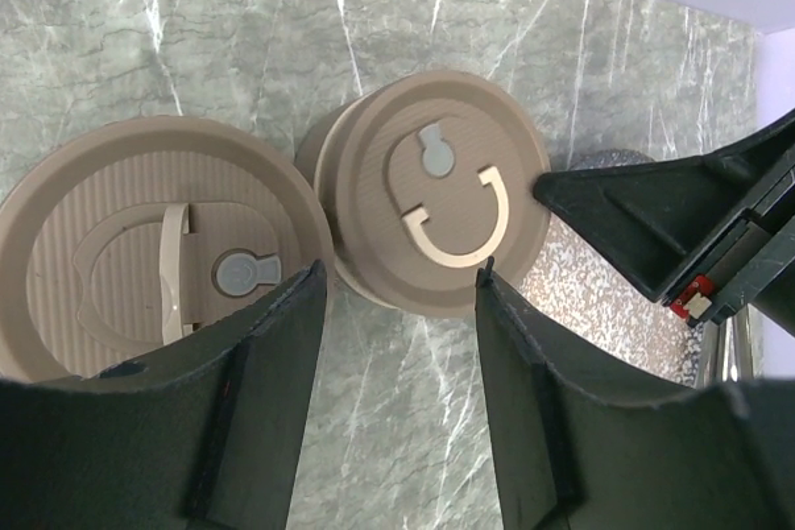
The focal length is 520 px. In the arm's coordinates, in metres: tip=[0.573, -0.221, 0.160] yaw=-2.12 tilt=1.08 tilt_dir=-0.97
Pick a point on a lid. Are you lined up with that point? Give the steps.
Lid: pixel (435, 160)
Where the gripper would land if lowered straight down: (243, 263)
Gap right in the picture: about 0.060 m
Gap up in the picture: about 0.048 m
Picture right, in the arm's axes = (cos(yaw), sin(yaw)) = (cos(-2.12), sin(-2.12)) = (-0.522, -0.853)
Picture up, in the arm's axes = (-sin(yaw), cos(yaw)) = (0.853, -0.522)
Move = gap right * picture right + gap up * picture up = 0.060 * (-0.522, -0.853) + 0.048 * (0.853, -0.522) = (0.010, -0.076) m
New position = tip + move = (0.573, -0.221) + (0.010, -0.076) = (0.583, -0.297) m
Length of the move = sqrt(0.010^2 + (-0.076)^2) = 0.077 m
Lined up (within 0.02 m)? 0.077 >= 0.02, so no
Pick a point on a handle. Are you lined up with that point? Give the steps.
Handle: pixel (414, 219)
Where the gripper would land if lowered straight down: (243, 263)
Gap right in the picture: about 0.052 m
Gap up in the picture: about 0.021 m
Picture right, in the arm's axes = (cos(yaw), sin(yaw)) = (cos(-2.12), sin(-2.12)) = (-0.522, -0.853)
Picture up, in the arm's axes = (-sin(yaw), cos(yaw)) = (0.853, -0.522)
Move = gap right * picture right + gap up * picture up = 0.052 * (-0.522, -0.853) + 0.021 * (0.853, -0.522) = (-0.009, -0.055) m
New position = tip + move = (0.573, -0.221) + (-0.009, -0.055) = (0.564, -0.276) m
Length of the move = sqrt((-0.009)^2 + (-0.055)^2) = 0.056 m
Lined up (within 0.02 m)? 0.056 >= 0.02, so no
